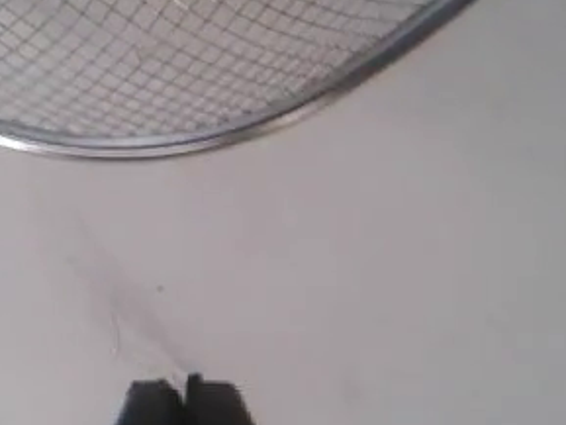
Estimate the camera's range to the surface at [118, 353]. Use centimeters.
28.9

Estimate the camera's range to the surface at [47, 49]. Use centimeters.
28.4

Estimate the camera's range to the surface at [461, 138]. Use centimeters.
29.2

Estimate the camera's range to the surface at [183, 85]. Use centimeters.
28.7

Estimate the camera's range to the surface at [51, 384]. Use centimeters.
28.8

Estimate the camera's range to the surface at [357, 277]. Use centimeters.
29.2

